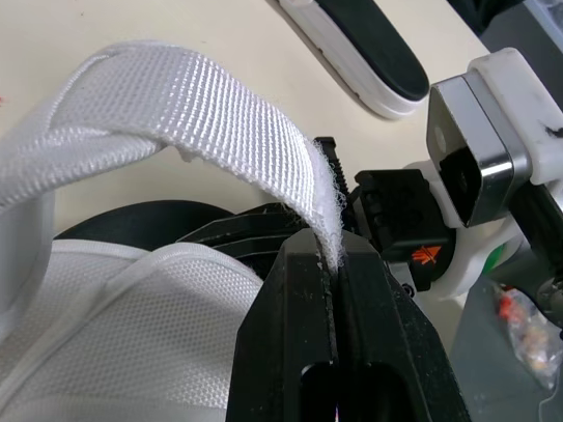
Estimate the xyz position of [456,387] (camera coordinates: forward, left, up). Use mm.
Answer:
(57, -25, -25)

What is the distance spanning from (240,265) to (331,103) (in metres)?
0.20

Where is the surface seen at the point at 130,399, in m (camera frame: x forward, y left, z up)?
(0.106, 0.039, -0.049)

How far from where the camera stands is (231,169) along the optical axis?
6.6cm

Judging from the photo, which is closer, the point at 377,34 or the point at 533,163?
the point at 533,163

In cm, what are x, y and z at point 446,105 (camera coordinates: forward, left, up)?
(12.7, -5.2, 3.3)

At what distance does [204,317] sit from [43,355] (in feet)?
0.14

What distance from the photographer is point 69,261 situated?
4.98 inches

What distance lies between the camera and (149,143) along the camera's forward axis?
0.210 ft

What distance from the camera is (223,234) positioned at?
0.16 meters

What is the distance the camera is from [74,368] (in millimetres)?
107

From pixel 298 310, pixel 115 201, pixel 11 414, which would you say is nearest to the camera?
pixel 298 310

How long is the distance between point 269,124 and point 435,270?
128mm

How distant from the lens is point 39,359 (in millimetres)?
107

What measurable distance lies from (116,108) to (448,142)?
10.7 cm

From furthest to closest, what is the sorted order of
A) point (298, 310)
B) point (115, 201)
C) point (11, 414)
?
point (115, 201) → point (11, 414) → point (298, 310)

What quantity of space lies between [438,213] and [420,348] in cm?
11.7

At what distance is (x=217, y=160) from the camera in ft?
0.21

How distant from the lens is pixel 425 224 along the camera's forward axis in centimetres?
16.4

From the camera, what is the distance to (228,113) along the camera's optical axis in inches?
2.82

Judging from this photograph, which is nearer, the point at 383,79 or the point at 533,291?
the point at 533,291

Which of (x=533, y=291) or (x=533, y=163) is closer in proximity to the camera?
(x=533, y=163)

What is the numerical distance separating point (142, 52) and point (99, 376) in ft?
0.27
